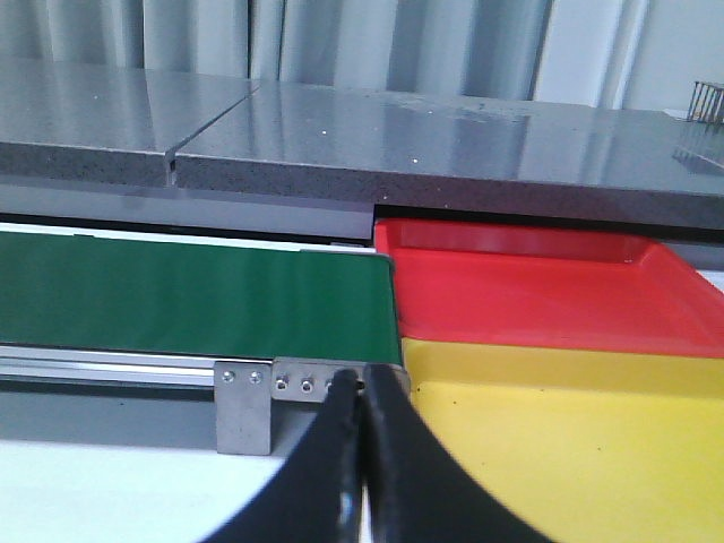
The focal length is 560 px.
What translation of the gripper, in its own frame, lands the fingertips on the bright yellow tray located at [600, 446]? No need to be exact.
Answer: Right 0.15 meters, down 0.18 meters, forward 0.21 meters.
What's the distance between the gripper's fingertips and the long glossy green conveyor belt? No need to be exact.
Answer: 0.32 meters.
